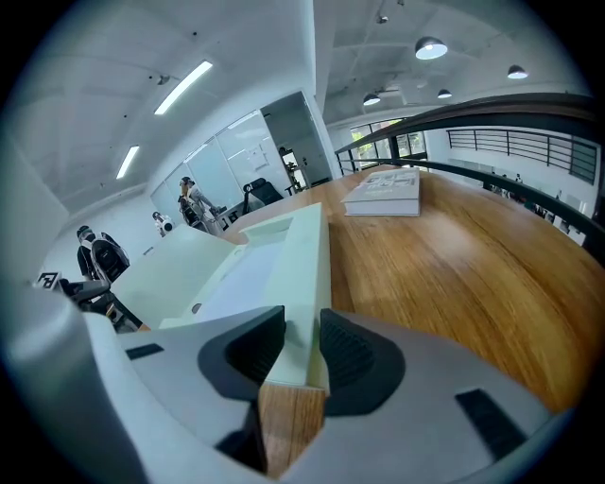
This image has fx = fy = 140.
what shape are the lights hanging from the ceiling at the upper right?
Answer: They're round and dome-shaped.
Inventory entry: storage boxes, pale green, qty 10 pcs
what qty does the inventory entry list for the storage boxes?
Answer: The entry lists 10 pcs.
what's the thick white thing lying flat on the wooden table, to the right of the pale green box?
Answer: a book
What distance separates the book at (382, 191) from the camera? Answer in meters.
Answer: The depth is 0.30 m.
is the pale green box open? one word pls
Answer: Yes
